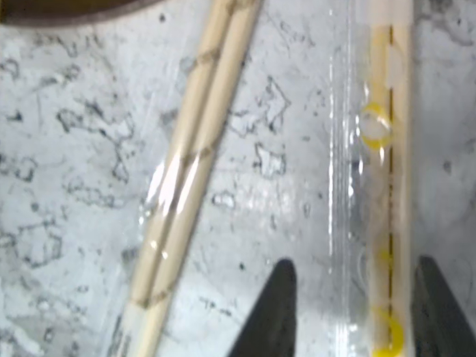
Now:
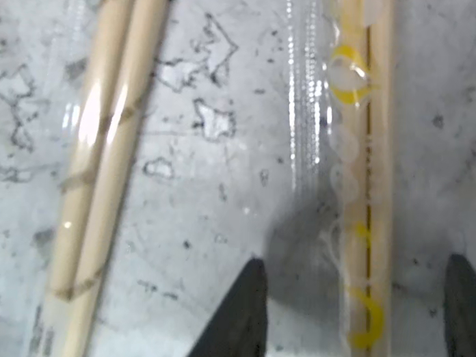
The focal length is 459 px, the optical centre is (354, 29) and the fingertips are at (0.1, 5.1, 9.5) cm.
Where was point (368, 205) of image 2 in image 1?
[390, 233]
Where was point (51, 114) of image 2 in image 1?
[145, 153]
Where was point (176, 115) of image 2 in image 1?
[241, 156]
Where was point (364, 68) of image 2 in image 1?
[387, 120]
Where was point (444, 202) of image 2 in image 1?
[453, 236]
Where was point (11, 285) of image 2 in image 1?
[98, 297]
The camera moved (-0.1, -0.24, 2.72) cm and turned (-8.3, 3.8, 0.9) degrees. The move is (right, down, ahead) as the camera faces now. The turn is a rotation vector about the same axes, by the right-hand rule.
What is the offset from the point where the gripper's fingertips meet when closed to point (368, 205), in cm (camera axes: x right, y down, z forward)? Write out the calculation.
In image 1: (390, 233)
Lens distortion: small, but non-square pixels can throw off triangulation
Estimated depth ≈ 9.3 cm
Right of the camera ≈ 0.3 cm
Down from the camera ≈ 3.3 cm
From the fingertips = (right, down, depth) - fingertips = (0.3, 3.3, 9.3) - (0.1, 5.1, 9.5) = (0.2, -1.8, -0.2) cm
Between the fingers? maybe
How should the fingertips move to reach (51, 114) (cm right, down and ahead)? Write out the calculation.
In image 1: (145, 153)
Lens distortion: small
With the camera's turn undone = (145, 153) rotated by (8.3, -3.8, -0.9) degrees = (115, 90)
Parallax in x = 115 - 51 = 64 px
Pixels from centre = 115 - 354 = -239 px
Depth = (focal length * move right - pixels from centre * move ahead) / parallax = (459 * (-0.1) - (-239) * 2.72) / 64 = (-45.9 - (-650.08)) / 64 = 604.18 / 64 = 9.4 cm
Right of the camera ≈ -6.2 cm
Down from the camera ≈ 1.6 cm
From the fingertips = (right, down, depth) - fingertips = (-6.2, 1.6, 9.4) - (0.1, 5.1, 9.5) = (-6.3, -3.5, -0.1) cm
Between the fingers? no
